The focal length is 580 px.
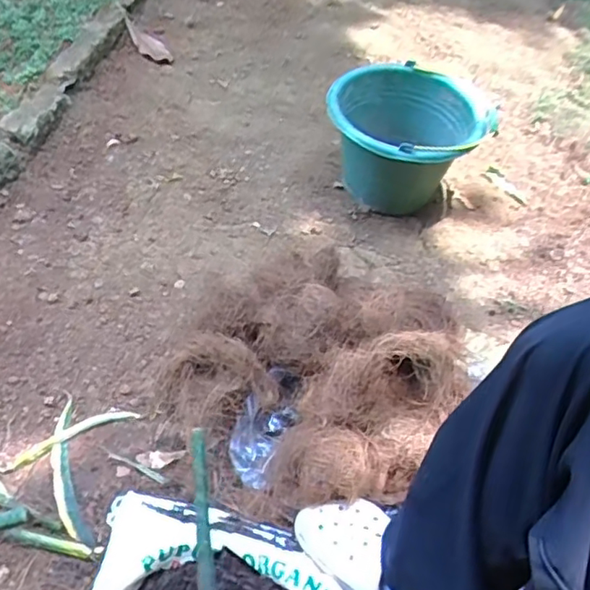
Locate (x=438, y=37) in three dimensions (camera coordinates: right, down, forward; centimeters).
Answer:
(41.5, -74.4, 166.5)

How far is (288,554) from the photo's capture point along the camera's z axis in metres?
0.686

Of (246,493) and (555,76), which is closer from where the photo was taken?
(246,493)

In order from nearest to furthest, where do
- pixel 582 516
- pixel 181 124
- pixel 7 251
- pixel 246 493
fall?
pixel 582 516, pixel 246 493, pixel 7 251, pixel 181 124

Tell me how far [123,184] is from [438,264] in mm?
635

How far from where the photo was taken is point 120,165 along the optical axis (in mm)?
1184

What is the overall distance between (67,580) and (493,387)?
20.91 inches

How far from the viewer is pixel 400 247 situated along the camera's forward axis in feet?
3.642

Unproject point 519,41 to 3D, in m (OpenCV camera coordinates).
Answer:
(0.671, -0.757, 1.720)

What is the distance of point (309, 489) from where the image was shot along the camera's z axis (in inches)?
26.62

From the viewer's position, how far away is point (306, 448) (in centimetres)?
69.5

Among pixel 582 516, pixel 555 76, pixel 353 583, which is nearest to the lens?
pixel 582 516

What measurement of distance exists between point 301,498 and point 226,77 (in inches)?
42.06

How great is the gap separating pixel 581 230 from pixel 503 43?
0.806m

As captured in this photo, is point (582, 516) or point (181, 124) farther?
point (181, 124)

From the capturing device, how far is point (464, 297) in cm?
101.5

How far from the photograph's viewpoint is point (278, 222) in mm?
1123

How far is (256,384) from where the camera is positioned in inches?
30.70

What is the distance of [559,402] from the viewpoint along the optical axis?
360 mm

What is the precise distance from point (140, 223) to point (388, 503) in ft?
2.173

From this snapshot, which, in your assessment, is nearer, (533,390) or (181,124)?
(533,390)

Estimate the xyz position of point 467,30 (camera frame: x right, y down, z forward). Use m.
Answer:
(0.511, -0.786, 1.706)

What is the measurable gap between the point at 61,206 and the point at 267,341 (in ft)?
1.870
